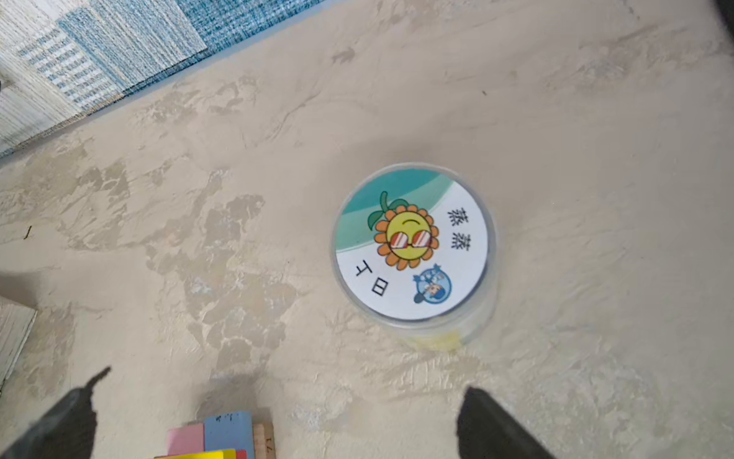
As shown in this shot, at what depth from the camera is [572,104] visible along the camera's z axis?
32.4 centimetres

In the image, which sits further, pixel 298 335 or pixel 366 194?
pixel 298 335

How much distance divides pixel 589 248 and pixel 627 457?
103 mm

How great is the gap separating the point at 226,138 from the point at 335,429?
25.7 cm

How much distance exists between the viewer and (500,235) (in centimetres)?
30.5

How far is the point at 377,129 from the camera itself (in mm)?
355

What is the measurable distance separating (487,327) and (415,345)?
4.5 centimetres

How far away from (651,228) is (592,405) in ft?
0.337

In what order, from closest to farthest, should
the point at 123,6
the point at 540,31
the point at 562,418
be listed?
the point at 562,418, the point at 540,31, the point at 123,6

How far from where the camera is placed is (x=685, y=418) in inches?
10.14

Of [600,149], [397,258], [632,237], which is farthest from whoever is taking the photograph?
[600,149]

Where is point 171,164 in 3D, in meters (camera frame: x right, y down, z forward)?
(-0.202, -0.062, 0.400)

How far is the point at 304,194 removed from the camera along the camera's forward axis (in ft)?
1.150

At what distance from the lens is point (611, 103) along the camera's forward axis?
0.318m

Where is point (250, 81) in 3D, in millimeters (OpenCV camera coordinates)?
(-121, -144, 411)

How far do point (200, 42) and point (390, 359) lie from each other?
0.389 meters

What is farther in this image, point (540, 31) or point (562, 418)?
point (540, 31)

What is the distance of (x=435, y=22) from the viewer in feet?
1.240

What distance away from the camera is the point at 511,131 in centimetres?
32.7

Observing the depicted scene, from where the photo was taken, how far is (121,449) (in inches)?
12.35

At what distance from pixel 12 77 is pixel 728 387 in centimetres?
66.7

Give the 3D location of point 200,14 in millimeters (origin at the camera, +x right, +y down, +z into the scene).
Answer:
(-186, -227, 426)

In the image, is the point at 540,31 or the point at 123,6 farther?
the point at 123,6
